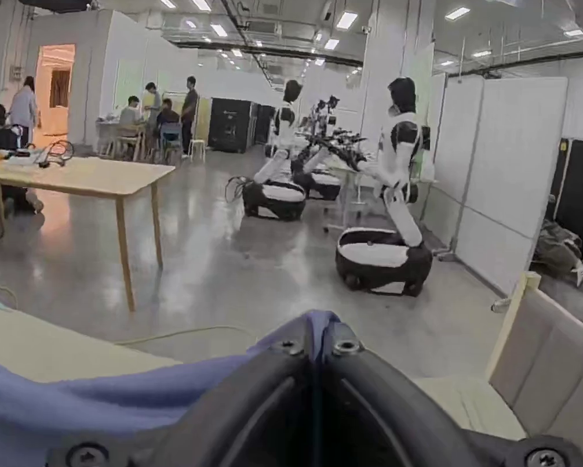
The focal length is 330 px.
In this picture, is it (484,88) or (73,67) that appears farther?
(73,67)

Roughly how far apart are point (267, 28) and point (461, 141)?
6.583 m

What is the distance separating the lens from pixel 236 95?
731.5 centimetres

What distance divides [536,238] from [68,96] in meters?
8.160

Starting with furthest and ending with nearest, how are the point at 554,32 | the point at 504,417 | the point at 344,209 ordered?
the point at 554,32
the point at 344,209
the point at 504,417

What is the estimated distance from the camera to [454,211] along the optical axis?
3049 millimetres

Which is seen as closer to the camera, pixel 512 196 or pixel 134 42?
pixel 512 196

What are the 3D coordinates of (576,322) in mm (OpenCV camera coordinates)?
(685, 249, 588)

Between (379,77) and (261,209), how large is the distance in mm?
3295

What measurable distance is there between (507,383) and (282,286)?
5.729ft

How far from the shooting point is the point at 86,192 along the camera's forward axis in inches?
58.57

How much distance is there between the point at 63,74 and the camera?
566.2 cm

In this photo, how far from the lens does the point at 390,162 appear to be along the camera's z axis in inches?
83.23

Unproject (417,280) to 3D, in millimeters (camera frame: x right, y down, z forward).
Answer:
(902, 358, 2261)

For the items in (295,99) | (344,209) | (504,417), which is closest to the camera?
(504,417)

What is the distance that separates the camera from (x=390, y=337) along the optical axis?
186.3cm

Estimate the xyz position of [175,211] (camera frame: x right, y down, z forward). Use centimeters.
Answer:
(-135.9, -23.0, 370.5)

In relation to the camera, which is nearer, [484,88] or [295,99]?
[484,88]

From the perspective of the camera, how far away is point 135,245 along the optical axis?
8.976 feet

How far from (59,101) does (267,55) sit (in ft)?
16.815

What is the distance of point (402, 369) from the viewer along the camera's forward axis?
159.8 centimetres

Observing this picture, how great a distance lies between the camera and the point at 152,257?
2.566m

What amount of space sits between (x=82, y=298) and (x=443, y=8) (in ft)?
27.968
